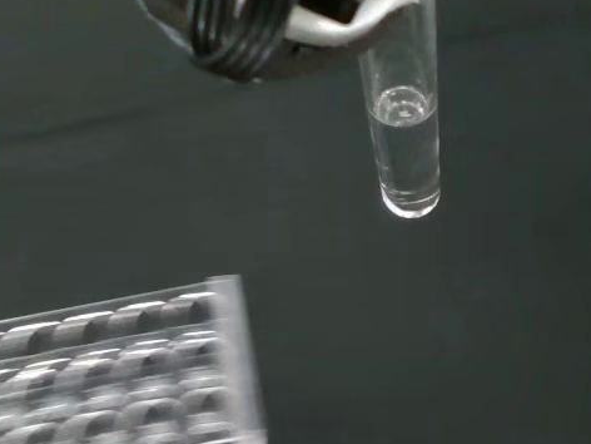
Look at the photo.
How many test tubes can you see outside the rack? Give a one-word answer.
One
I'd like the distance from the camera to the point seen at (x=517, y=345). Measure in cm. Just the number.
43.0
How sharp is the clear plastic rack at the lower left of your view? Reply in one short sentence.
It looks somewhat blurred.
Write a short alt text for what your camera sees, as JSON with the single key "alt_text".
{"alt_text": "A clear test tube partly filled with colourless liquid, held above a dark surface near a clear plastic rack."}
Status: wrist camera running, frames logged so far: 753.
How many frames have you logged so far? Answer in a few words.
753 frames
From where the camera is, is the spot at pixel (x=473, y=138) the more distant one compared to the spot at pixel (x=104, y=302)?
Yes.
